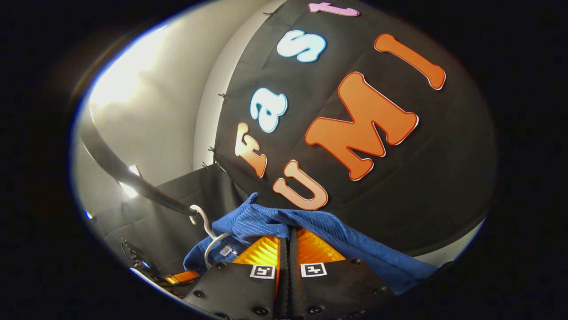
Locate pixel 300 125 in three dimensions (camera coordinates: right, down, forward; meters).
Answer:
(0.065, -0.180, 0.570)

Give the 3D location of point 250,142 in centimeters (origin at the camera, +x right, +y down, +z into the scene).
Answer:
(-19.4, -13.5, 78.9)

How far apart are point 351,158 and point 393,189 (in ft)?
0.788

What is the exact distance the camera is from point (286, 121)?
0.605 meters

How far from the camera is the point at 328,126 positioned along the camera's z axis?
497mm

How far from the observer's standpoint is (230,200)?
0.939m

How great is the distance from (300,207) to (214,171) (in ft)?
2.469

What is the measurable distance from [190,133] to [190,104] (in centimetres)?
49.9

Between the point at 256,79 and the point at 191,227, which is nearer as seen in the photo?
the point at 256,79

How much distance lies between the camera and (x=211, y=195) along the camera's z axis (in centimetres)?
92.5

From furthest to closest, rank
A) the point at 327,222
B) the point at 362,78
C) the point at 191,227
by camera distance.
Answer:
the point at 191,227
the point at 362,78
the point at 327,222

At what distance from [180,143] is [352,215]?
217.1cm

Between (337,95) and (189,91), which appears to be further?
(189,91)

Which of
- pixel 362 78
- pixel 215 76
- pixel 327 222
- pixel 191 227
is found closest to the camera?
pixel 327 222

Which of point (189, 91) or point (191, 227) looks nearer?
point (191, 227)

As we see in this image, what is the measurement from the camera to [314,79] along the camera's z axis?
1.510ft

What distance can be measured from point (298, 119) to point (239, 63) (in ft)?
2.097

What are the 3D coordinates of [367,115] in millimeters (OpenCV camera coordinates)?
(283, -187, 402)

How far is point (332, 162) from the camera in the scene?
1.769 feet

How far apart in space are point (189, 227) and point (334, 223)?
3.304 ft

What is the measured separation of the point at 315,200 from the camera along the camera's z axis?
66.8 centimetres

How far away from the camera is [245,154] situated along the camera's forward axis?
0.849 m

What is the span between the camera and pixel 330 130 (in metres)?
0.497
